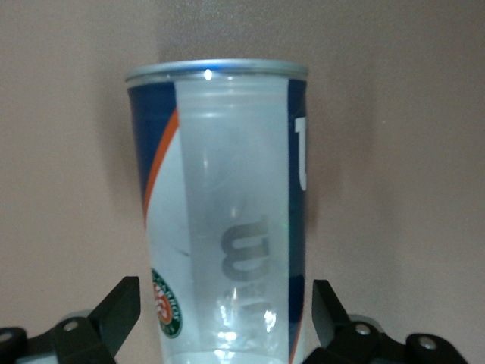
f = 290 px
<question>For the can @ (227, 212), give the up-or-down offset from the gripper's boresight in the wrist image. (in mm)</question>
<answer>up: 57</answer>
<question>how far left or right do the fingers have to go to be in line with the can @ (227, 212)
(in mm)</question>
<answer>right: 4</answer>
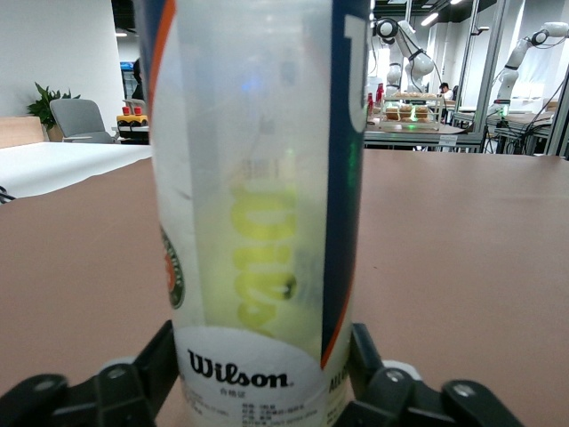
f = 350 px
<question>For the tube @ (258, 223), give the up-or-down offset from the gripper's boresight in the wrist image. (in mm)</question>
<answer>up: 67</answer>
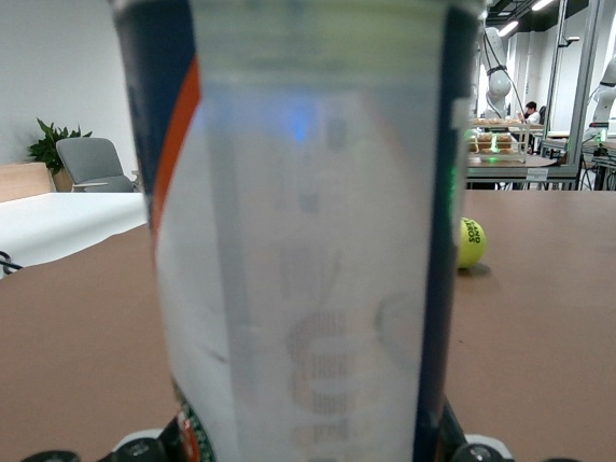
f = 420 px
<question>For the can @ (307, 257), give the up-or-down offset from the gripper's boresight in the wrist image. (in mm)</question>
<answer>up: 70</answer>
